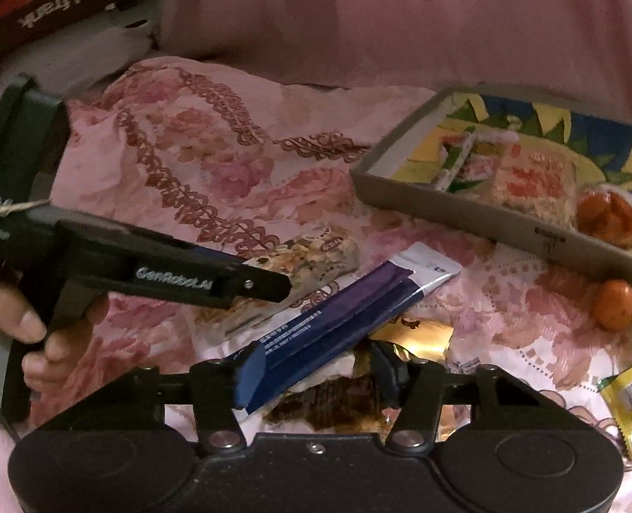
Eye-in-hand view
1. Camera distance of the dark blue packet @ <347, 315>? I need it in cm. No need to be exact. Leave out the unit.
19
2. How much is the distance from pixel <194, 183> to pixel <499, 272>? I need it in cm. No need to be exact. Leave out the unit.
41
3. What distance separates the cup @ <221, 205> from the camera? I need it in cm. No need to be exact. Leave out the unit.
Not in this picture
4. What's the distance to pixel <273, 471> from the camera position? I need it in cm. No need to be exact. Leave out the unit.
5
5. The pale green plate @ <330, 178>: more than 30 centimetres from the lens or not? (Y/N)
No pale green plate in view
